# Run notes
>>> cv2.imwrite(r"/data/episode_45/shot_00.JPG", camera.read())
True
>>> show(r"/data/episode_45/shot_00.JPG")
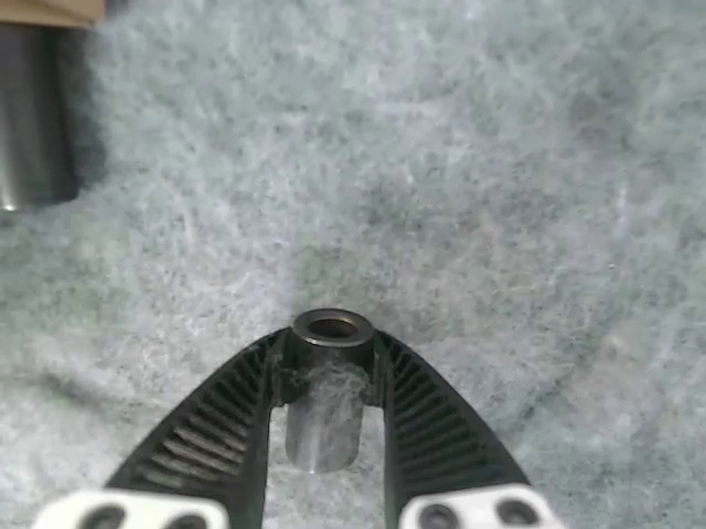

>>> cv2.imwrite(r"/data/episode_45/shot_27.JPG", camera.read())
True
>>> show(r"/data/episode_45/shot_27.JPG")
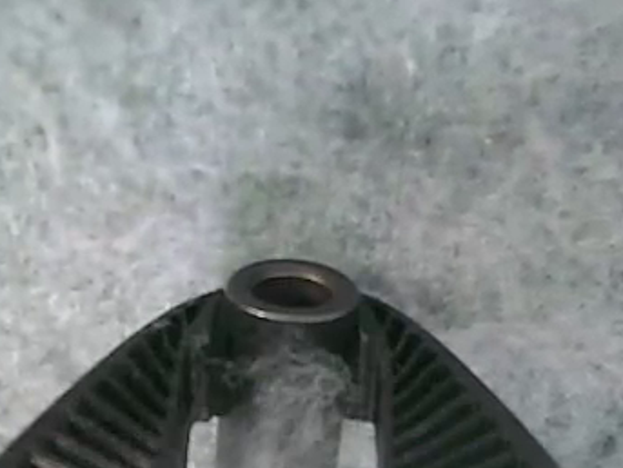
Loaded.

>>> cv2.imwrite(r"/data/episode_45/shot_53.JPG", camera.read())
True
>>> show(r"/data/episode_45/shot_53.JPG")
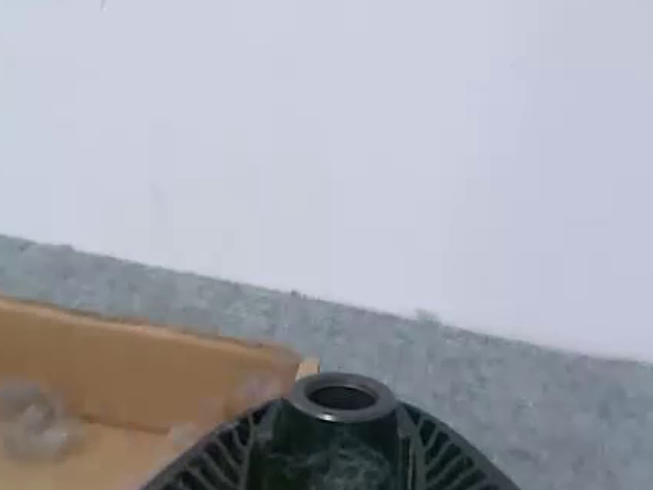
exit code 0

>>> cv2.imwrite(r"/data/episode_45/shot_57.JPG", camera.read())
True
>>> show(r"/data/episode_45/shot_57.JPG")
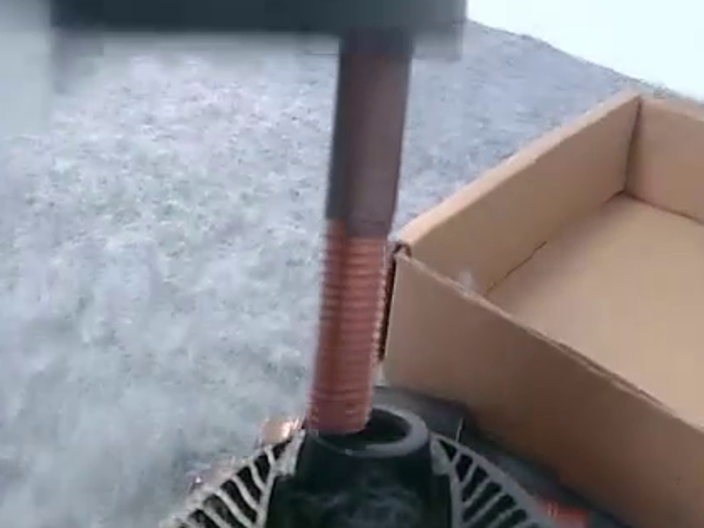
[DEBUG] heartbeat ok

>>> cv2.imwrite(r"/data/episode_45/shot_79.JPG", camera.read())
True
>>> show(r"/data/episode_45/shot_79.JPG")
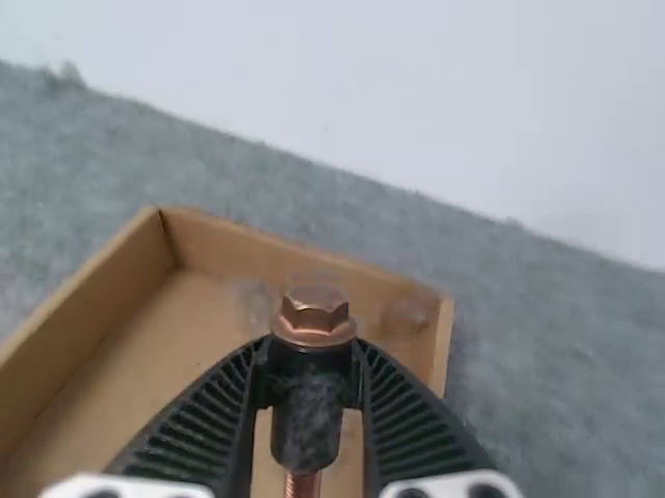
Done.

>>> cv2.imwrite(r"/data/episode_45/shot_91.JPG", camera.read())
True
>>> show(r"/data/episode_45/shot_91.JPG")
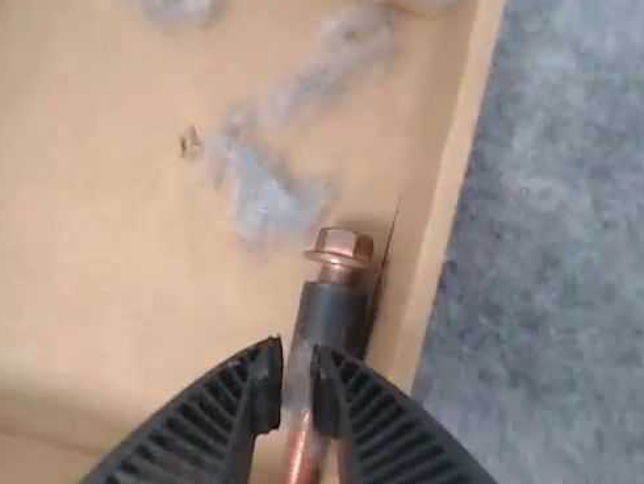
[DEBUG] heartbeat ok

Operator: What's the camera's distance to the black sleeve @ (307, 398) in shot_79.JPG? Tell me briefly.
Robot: Somewhere near 4.3 in.
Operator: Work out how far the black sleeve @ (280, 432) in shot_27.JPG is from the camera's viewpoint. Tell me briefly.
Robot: Depth: 4.4 in.
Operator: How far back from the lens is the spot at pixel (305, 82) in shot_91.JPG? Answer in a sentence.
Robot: The depth is 8.4 in.
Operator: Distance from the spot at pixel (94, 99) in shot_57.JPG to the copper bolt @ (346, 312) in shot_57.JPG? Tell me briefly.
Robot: Looks like 10.9 in.
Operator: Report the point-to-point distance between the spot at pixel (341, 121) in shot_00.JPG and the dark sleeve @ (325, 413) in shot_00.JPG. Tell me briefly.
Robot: Around 2.6 in.
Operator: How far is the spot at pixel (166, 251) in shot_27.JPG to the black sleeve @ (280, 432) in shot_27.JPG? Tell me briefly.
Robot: About 1.4 in, straight-line.
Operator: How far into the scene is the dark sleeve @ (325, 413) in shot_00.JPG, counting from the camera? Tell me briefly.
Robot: Roughly 4.4 in from the viewpoint.
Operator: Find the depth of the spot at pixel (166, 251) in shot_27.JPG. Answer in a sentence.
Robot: The camera is 5.1 in from the spot at pixel (166, 251) in shot_27.JPG.
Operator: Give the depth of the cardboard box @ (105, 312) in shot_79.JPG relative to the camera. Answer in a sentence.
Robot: It's 9.2 in away.
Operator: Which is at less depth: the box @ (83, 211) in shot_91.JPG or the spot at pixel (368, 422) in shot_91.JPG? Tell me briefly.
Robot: The spot at pixel (368, 422) in shot_91.JPG, I think.
